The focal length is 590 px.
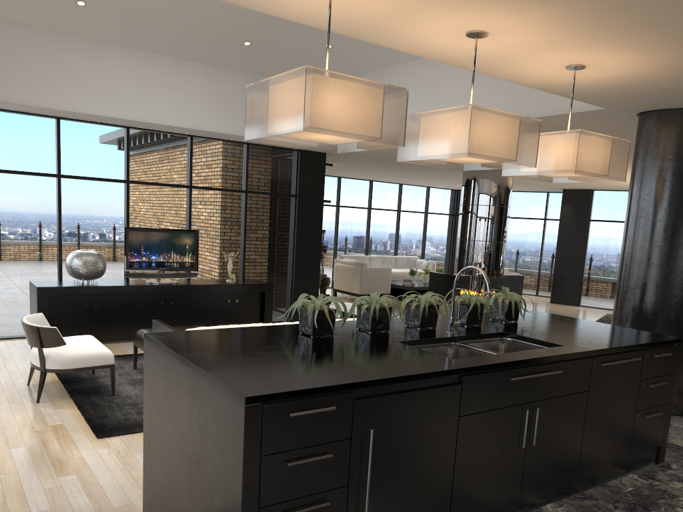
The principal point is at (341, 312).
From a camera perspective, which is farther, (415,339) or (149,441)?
(415,339)

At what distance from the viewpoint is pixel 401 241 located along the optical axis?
1585 cm

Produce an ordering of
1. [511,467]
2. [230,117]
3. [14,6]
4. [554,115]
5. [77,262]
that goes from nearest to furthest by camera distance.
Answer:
[511,467] → [554,115] → [14,6] → [77,262] → [230,117]

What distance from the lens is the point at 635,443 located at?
3.69 meters

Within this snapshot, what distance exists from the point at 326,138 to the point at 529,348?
1.75 m

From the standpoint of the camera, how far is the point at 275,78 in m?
2.55

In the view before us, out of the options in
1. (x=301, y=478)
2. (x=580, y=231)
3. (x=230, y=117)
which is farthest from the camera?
(x=580, y=231)

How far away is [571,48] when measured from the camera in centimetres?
335

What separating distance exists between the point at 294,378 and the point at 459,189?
49.7 ft

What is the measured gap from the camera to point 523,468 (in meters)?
3.06

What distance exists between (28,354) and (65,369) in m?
1.95

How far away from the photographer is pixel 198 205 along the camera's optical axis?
8.42 meters

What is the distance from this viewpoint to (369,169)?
39.1 ft

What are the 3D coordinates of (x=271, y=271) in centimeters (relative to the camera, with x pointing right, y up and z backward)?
(-111, 64, -926)

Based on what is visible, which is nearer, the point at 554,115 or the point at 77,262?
the point at 554,115

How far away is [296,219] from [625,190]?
27.0 feet

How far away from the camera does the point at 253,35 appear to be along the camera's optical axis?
6.96 m

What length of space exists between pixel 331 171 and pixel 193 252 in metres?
5.78

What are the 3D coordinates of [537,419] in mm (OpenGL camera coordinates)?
(1001, -545, -3010)

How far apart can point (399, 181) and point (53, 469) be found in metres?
12.3

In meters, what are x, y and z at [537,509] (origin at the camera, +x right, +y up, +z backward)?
(1.06, -1.06, -3.17)

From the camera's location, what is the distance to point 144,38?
6.80 m

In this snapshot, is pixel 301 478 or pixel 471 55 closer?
pixel 301 478
